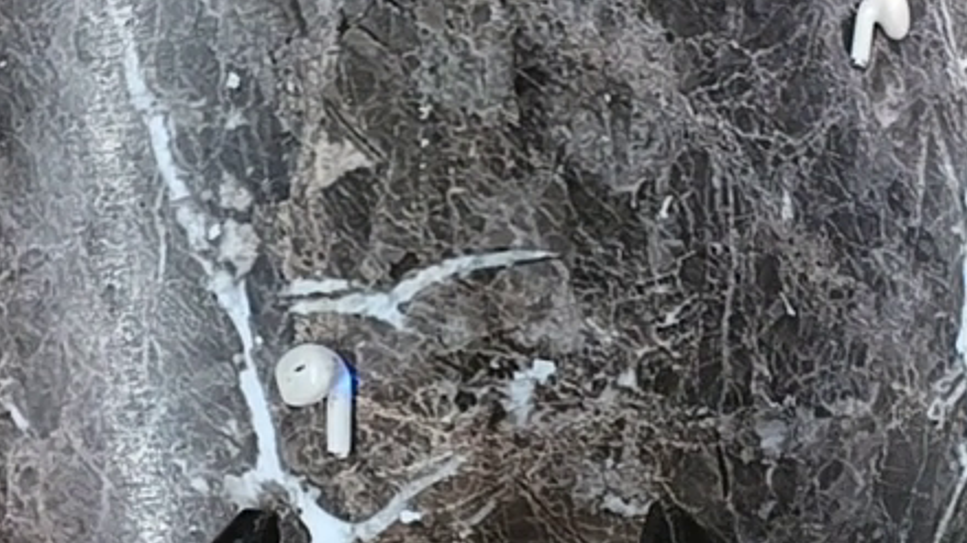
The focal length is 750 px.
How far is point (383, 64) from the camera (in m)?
0.20
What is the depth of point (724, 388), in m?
0.20
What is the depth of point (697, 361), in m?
0.20
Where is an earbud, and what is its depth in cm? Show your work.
Location: (310, 374)
Opposite edges: (287, 352), (352, 423)
Size in pixels = √((352 − 287)² + (423 − 352)²) = 96 px
Real size ≈ 2.5 cm
Distance = focal length × real size ÷ size in pixels = 750 × 2.5 ÷ 96 = 19.5 cm
